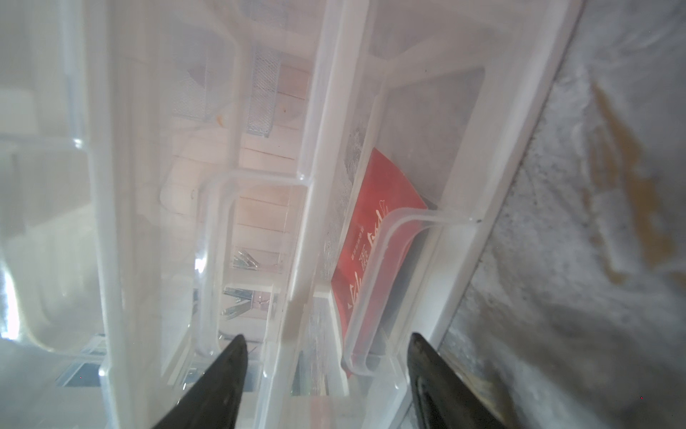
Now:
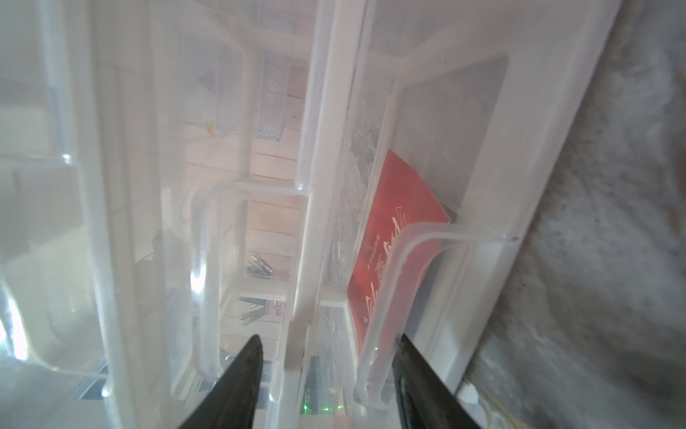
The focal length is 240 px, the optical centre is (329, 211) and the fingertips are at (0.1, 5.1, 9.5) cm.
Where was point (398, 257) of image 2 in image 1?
[383, 240]
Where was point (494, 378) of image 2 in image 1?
[455, 343]
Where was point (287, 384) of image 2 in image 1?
[282, 358]
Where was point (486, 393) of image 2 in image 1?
[448, 358]
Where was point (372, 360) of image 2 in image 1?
[356, 338]
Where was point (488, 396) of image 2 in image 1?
[450, 360]
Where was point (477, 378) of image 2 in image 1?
[442, 346]
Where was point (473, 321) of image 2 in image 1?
[449, 299]
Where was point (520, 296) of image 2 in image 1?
[477, 270]
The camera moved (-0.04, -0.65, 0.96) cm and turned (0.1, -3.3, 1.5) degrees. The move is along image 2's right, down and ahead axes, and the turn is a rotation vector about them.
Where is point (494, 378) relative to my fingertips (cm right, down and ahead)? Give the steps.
Match in image 1: (455, 343)
Lens distortion: small
With the camera's turn undone = (455, 343) rotated by (-0.1, 3.3, -1.5) degrees = (477, 344)
Parallax in y = 344 - 378 = -34 px
Pixels from centre = 344 - 211 = 133 px
Depth = (focal length × move down - pixels from centre × move ahead) / parallax = (240 × (-0.65) - 133 × 0.96) / (-34) = (-156 - 127.68) / (-34) = -283.68 / (-34) = 8.3 cm
Right of the camera ≈ 5.8 cm
Down from the camera ≈ 5.4 cm
Offset = (right, down, depth) - fingertips = (5.8, 5.4, 8.3) - (0.1, 5.1, 9.5) = (5.7, 0.3, -1.2) cm
Is that point where the fingertips would close? no
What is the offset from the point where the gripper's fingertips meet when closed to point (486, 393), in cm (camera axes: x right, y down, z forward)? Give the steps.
Match in image 1: (448, 358)
Lens distortion: small
With the camera's turn undone = (448, 358) rotated by (-0.1, 3.3, -1.5) degrees = (470, 360)
Parallax in y = 360 - 393 = -33 px
Pixels from centre = 360 - 211 = 149 px
Depth = (focal length × move down - pixels from centre × move ahead) / parallax = (240 × (-0.65) - 149 × 0.96) / (-33) = (-156 - 143.04) / (-33) = -299.04 / (-33) = 9.1 cm
Right of the camera ≈ 5.9 cm
Down from the camera ≈ 6.4 cm
Offset = (right, down, depth) - fingertips = (5.9, 6.4, 9.1) - (0.1, 5.1, 9.5) = (5.8, 1.3, -0.4) cm
Is that point where the fingertips would close? no
